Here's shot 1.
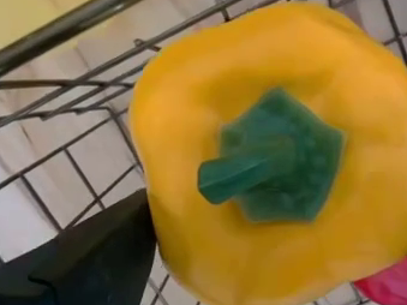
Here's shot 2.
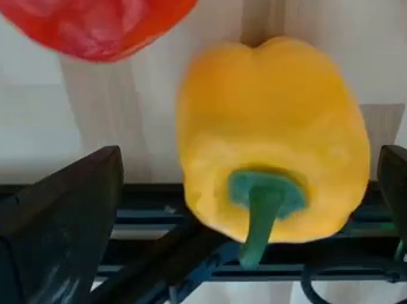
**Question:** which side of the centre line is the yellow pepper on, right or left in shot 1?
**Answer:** right

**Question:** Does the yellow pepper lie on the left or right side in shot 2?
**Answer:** right

